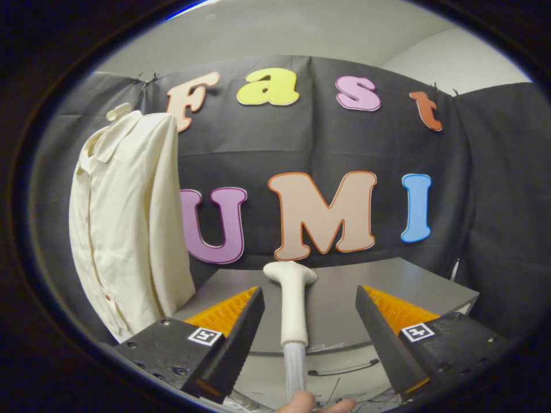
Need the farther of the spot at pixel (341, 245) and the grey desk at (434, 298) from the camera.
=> spot at pixel (341, 245)
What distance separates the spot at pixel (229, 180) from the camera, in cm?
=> 56.9
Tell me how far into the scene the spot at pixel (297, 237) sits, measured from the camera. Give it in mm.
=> 565
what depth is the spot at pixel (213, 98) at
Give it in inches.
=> 22.5
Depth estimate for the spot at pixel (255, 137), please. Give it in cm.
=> 56.5
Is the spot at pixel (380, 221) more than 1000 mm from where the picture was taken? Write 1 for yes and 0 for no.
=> 0
